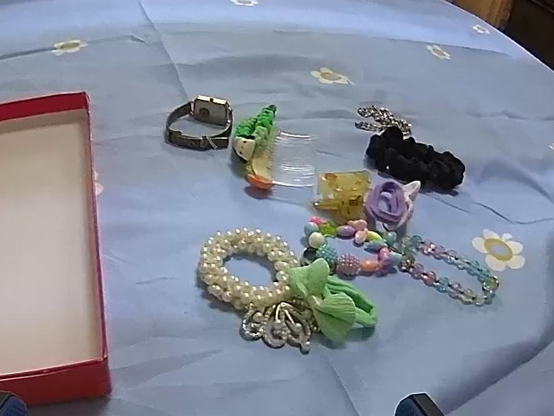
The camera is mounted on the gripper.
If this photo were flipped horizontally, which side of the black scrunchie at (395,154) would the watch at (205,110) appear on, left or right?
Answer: Right
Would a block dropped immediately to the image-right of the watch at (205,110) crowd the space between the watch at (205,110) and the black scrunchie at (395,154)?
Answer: Yes
